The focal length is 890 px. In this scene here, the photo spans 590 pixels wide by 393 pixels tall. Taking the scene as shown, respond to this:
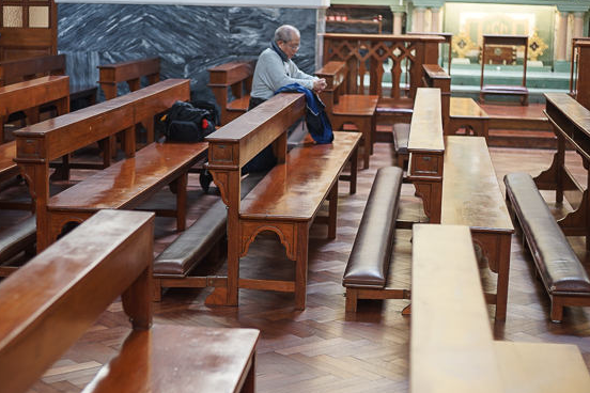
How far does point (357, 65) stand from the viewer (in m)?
9.88

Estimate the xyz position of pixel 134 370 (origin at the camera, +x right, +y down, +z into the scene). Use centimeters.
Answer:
(-41, 45, 226)

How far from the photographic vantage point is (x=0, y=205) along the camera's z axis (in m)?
5.87

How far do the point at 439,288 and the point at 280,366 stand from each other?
5.69ft

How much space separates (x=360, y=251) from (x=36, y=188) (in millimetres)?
1643

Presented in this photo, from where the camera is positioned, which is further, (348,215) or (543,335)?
(348,215)

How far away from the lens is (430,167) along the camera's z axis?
419cm

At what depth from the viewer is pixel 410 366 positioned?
1607mm

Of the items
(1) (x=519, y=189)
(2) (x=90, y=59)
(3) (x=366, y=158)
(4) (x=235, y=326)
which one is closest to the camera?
(4) (x=235, y=326)

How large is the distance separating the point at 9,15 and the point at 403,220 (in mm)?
6284

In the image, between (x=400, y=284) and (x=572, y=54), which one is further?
(x=572, y=54)

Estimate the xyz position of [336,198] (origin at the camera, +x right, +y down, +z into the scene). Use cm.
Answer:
(26, 1, 555)

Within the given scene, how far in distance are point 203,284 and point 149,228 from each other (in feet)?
6.57

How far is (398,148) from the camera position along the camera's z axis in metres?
7.30

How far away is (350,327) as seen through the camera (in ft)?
13.4

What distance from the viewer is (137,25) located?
9519mm

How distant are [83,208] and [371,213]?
1694 millimetres

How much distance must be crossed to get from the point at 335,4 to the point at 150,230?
39.9 feet

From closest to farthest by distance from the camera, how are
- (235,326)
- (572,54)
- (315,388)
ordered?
(315,388) → (235,326) → (572,54)

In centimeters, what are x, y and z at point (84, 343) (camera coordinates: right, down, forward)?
(-90, 63, 377)

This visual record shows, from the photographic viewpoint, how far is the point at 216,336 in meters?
2.51

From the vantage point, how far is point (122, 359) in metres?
2.32

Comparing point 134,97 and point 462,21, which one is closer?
point 134,97
